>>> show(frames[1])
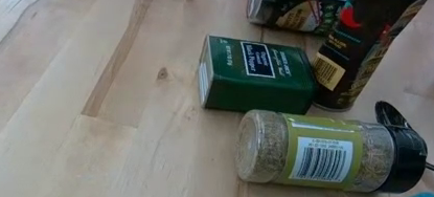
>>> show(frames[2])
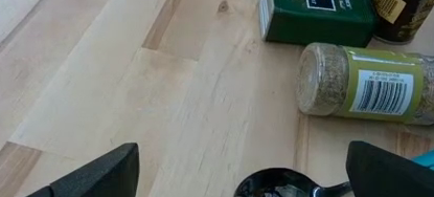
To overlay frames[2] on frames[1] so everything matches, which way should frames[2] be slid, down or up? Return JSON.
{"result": "down"}
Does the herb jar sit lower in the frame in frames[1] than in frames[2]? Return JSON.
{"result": "yes"}
